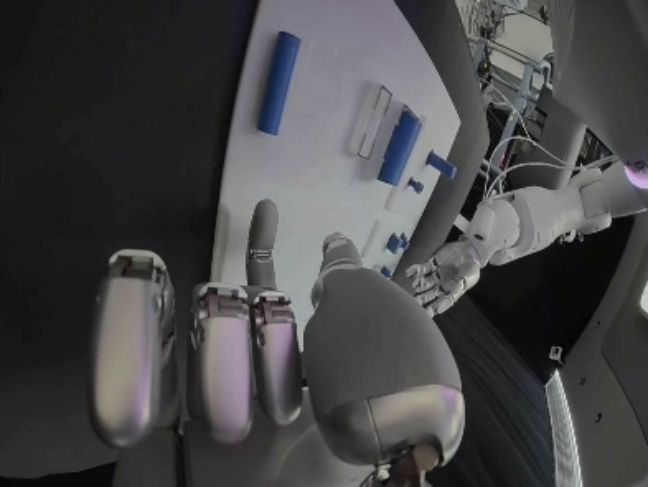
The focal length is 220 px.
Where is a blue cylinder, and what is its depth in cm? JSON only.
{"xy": [286, 48], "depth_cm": 10.2}
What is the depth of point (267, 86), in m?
0.113
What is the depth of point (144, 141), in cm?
9.8
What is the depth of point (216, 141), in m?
0.124
